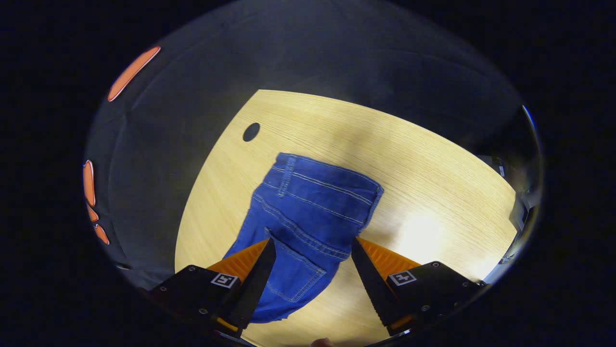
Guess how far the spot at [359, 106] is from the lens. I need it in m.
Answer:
The depth is 0.236 m.
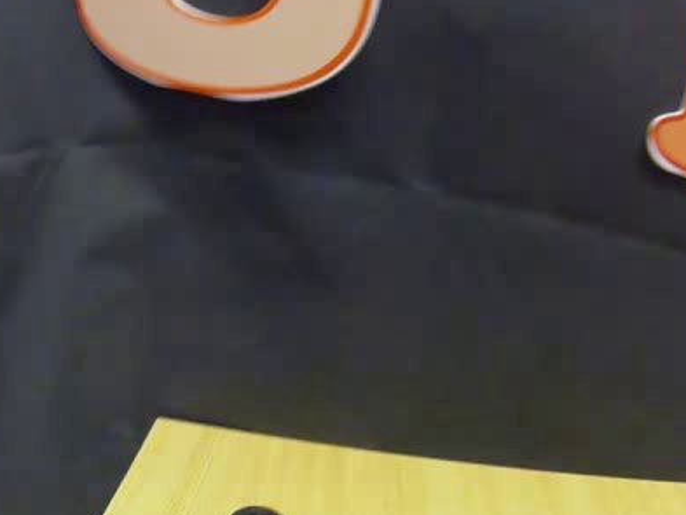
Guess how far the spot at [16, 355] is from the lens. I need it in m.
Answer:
The depth is 0.488 m.
